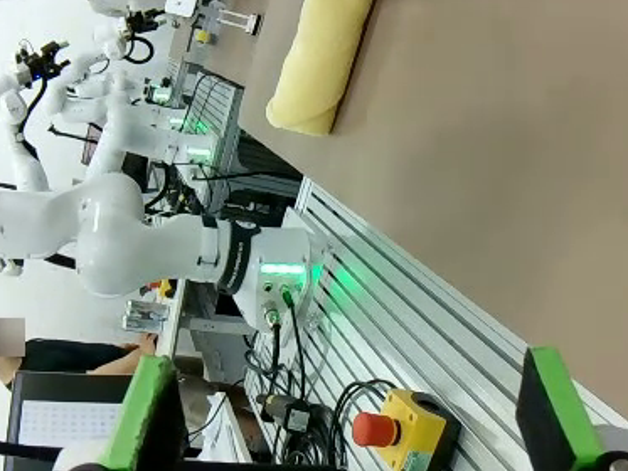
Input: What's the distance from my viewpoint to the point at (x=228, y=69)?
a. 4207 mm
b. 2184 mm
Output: b. 2184 mm
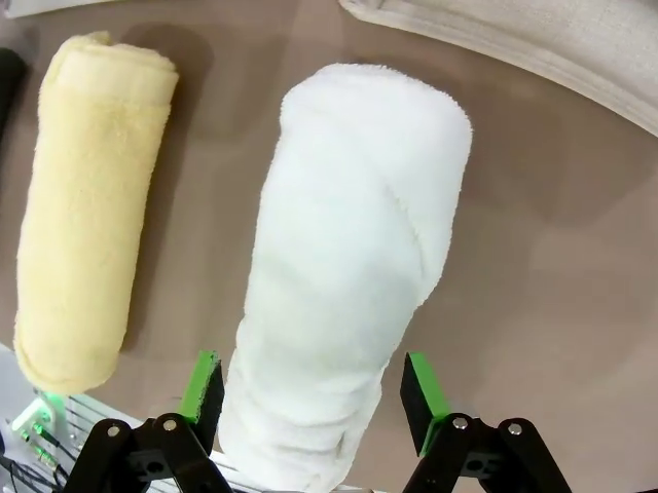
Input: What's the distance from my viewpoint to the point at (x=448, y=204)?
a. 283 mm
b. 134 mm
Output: b. 134 mm
